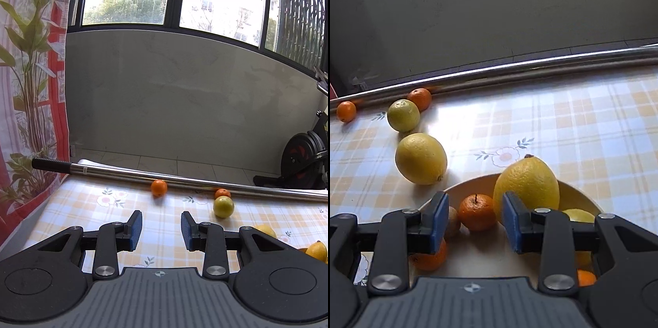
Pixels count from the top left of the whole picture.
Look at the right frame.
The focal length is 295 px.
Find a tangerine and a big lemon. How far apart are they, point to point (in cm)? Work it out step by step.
Tangerine: pixel (477, 212), depth ≈ 24.9 cm
Big lemon: pixel (525, 180), depth ≈ 22.1 cm
Offset across the image ≈ 4.9 cm
Depth offset = 24.9 - 22.1 = 2.8 cm
Straight-line distance = √(offset across the image² + depth offset²) = √(4.9² + 2.8²) = 5.6 cm
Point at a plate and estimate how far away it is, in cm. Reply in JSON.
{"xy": [576, 194], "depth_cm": 23.5}
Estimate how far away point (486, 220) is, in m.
0.248
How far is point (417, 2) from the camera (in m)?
1.380
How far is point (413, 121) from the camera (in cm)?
41.0
